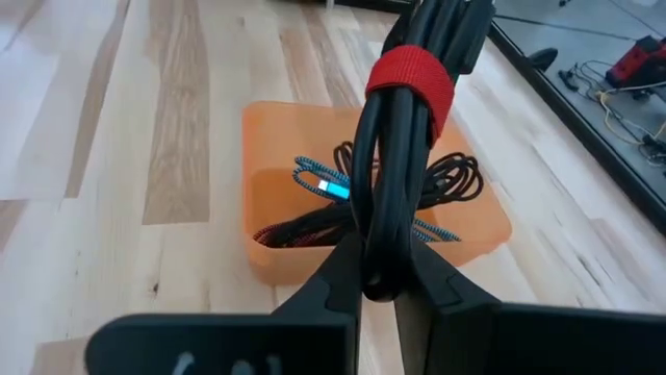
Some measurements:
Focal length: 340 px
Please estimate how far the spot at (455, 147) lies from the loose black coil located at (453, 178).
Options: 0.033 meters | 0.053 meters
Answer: 0.053 meters
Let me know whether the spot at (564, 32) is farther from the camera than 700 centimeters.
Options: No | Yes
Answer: No
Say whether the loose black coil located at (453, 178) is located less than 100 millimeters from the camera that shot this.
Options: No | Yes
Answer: No
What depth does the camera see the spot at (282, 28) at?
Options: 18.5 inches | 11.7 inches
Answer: 18.5 inches
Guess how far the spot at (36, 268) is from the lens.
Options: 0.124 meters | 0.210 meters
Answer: 0.210 meters
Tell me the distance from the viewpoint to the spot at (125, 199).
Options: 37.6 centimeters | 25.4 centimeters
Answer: 25.4 centimeters
